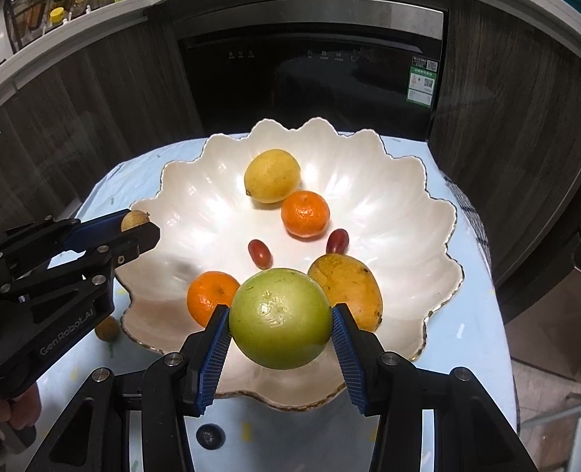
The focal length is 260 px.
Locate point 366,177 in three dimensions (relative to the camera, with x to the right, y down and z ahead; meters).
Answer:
(0.078, -0.060, 0.252)

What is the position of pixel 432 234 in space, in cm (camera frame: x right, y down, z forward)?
(11.4, -0.2, 18.4)

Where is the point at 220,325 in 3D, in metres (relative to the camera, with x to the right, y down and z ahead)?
(-0.028, 0.037, 0.098)

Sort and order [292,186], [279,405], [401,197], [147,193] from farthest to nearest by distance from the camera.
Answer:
[147,193] > [292,186] > [401,197] > [279,405]

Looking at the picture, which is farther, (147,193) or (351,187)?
(147,193)

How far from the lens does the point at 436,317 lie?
0.186 metres

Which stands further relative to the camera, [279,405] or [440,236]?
[440,236]

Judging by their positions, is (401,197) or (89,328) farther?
(401,197)

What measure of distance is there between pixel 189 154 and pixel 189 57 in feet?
1.134

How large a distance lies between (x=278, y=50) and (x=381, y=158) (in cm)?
33.5

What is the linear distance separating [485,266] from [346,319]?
0.666ft

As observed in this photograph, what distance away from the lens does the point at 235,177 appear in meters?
0.279

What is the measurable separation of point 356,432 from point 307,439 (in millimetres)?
36

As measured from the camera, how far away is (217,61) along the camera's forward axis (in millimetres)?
469

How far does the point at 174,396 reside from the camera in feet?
0.191

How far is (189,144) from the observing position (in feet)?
1.285

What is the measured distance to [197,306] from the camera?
17.3 centimetres

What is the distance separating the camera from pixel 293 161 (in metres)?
0.251

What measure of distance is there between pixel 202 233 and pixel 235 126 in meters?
0.456

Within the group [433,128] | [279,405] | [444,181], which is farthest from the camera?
[433,128]

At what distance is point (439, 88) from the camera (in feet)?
1.011

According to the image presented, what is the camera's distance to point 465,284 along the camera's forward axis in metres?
0.198

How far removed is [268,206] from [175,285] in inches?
5.01
